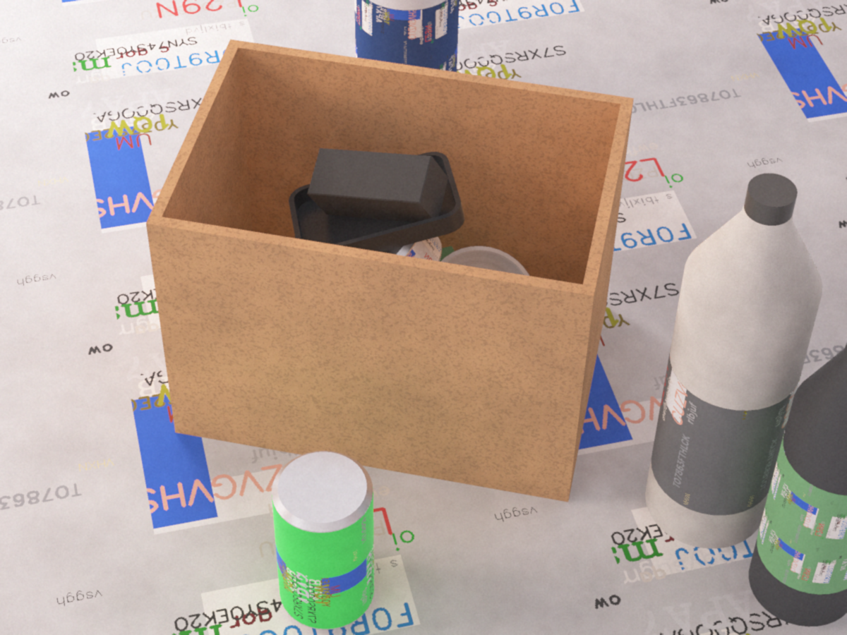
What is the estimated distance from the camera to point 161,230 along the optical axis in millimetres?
1176

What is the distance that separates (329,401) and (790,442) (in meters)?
0.334

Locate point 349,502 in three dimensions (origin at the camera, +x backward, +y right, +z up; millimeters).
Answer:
(-1142, -48, -120)

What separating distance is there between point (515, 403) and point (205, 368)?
227mm

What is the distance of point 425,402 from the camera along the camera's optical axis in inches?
49.15

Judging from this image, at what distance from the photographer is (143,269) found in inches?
57.16

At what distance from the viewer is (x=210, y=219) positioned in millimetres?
1304

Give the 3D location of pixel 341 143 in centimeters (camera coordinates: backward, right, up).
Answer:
(-134.9, -6.2, 13.3)

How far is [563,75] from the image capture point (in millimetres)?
1628

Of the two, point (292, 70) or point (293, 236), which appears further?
point (293, 236)

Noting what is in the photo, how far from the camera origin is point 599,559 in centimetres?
126.3

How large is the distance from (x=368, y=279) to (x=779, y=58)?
0.642 metres

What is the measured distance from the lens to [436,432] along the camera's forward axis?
4.166 feet

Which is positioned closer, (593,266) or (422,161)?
(593,266)

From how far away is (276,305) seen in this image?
3.959ft

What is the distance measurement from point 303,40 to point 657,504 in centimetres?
61.8

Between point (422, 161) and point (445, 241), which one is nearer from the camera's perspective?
point (422, 161)
